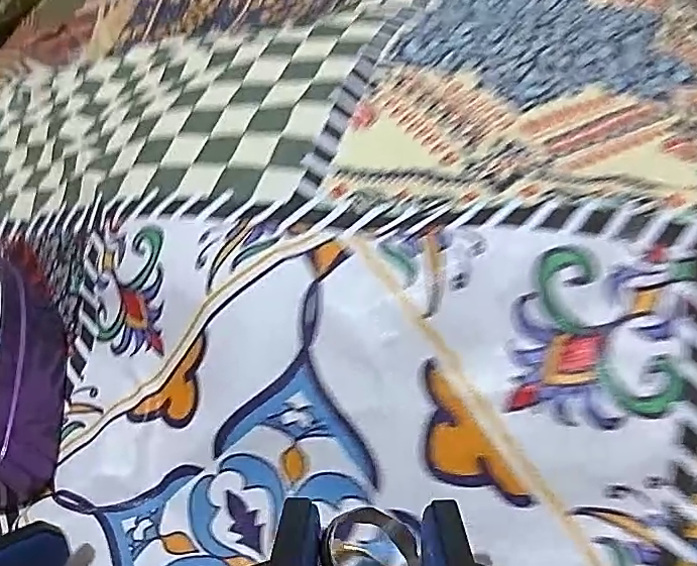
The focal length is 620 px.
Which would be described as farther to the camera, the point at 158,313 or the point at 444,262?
the point at 158,313

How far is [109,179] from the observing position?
0.746ft

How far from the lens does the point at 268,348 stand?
16.9 centimetres

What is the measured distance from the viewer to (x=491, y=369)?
0.149 meters

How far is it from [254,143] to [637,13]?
195 millimetres

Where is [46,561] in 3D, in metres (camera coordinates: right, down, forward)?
(-0.085, 0.074, 0.146)

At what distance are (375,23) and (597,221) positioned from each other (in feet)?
0.463

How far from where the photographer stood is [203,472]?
0.559ft

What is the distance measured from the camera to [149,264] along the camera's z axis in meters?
0.195

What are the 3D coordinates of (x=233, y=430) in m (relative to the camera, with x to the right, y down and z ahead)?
(-0.032, 0.041, 0.169)

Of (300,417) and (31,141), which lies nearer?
(300,417)

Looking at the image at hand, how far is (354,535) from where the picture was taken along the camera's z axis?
15.0 cm

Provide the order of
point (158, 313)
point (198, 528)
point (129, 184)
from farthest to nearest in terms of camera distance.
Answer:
point (129, 184)
point (158, 313)
point (198, 528)

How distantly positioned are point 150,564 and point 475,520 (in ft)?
0.308

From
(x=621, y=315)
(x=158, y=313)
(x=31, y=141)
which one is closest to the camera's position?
(x=621, y=315)

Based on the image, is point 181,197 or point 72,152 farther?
point 72,152

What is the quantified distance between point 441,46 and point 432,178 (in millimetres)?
75

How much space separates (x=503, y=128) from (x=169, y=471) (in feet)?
0.484

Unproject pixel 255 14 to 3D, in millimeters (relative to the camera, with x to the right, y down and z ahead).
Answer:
(-68, -200, 429)

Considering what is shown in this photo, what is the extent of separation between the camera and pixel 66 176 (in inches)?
9.90

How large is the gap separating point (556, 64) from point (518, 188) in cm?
8.4

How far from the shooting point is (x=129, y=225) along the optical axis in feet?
0.680

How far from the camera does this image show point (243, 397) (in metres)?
0.170
